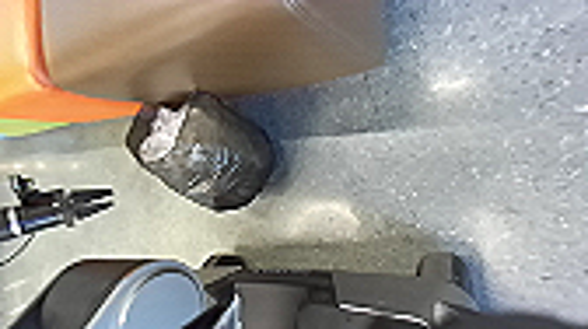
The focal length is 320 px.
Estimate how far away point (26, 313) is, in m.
0.335
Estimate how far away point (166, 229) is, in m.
1.133
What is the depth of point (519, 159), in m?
0.568
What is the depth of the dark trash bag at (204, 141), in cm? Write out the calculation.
Physical size ≈ 20.2 cm
Edge pixels: (174, 186), (228, 108)
Size in pixels = √((228 − 174)² + (186 − 108)²) = 95 px
Depth = focal length × physical size ÷ size in pixels = 320 × 20.2 ÷ 95 = 68.0 cm
